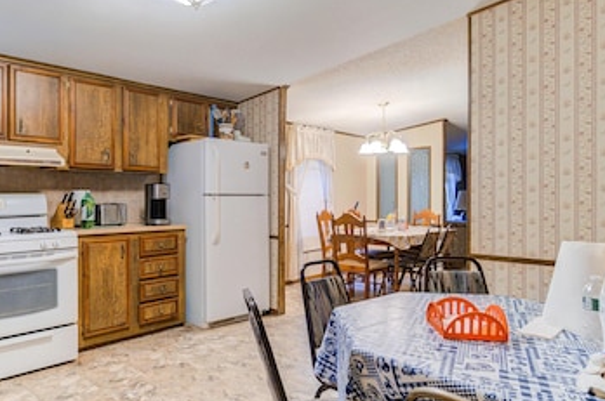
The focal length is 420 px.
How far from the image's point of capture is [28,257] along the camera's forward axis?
272 centimetres

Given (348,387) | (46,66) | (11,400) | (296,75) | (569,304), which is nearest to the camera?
(348,387)

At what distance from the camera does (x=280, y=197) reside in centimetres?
441

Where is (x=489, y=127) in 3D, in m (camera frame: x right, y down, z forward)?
(1.11, -0.45, 2.78)

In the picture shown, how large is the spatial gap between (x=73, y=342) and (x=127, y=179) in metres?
1.66

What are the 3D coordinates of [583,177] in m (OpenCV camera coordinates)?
(1.43, -0.12, 2.42)

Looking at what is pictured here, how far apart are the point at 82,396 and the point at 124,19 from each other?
2.34 m

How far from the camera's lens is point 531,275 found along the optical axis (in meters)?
2.62

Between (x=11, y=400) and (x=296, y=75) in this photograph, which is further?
(x=296, y=75)

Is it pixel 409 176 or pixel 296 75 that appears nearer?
pixel 296 75

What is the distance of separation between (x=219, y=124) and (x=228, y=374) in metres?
2.56

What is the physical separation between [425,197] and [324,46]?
16.1ft

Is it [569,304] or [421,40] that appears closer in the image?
[569,304]

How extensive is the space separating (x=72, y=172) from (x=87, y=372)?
1.77 meters

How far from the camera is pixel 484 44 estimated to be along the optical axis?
9.14ft

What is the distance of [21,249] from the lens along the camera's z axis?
2.69 m

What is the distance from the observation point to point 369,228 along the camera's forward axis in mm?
5818

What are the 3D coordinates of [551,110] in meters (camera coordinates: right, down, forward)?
(1.34, -0.50, 2.53)

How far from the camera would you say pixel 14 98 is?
2.97m

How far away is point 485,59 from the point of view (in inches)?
110

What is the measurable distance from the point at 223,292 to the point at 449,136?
5.52 meters

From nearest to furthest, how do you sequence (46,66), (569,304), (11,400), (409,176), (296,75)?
1. (569,304)
2. (11,400)
3. (46,66)
4. (296,75)
5. (409,176)

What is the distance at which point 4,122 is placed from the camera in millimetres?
2905
